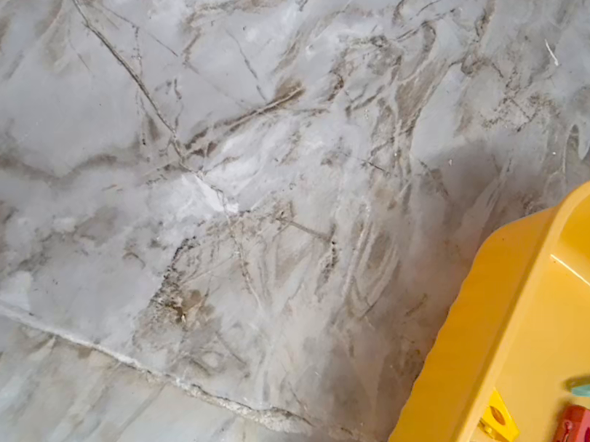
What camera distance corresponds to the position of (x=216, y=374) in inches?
9.59

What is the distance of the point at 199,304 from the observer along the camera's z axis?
0.808ft

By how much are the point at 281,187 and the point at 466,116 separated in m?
0.131

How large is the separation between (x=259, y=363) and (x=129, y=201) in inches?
4.07

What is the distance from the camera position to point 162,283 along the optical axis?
240mm

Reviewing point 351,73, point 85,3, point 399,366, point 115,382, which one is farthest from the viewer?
point 351,73

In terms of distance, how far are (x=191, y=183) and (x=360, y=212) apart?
98mm

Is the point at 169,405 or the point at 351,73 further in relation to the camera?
the point at 351,73

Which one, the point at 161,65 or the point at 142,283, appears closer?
the point at 142,283

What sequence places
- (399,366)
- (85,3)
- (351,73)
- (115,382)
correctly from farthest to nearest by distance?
(351,73)
(399,366)
(85,3)
(115,382)

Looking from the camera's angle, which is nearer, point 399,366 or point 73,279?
point 73,279

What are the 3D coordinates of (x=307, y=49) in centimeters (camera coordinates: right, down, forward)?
(0.4, -9.3, 29.7)

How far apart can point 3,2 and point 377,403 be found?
0.916 ft

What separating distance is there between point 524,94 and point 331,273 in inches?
6.95

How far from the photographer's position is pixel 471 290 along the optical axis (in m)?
0.283

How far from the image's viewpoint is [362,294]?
28.4cm

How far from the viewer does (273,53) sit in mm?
288

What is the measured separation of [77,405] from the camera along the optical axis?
215mm

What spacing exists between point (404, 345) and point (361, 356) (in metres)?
0.027

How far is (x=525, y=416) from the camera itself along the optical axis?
1.007 feet

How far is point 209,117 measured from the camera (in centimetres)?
26.6

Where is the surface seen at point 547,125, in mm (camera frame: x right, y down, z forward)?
(155, -56, 355)

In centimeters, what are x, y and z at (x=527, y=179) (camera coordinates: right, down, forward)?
(13.9, -2.3, 34.1)
